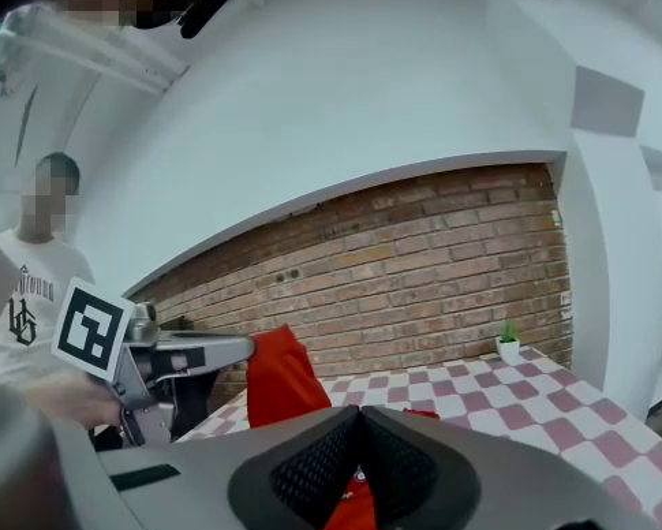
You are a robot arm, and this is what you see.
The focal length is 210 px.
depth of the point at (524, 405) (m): 0.270
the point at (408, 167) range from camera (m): 0.591
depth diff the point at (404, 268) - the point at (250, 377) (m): 0.499
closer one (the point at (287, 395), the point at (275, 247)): point at (287, 395)
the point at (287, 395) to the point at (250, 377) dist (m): 0.044
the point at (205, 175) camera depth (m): 0.848
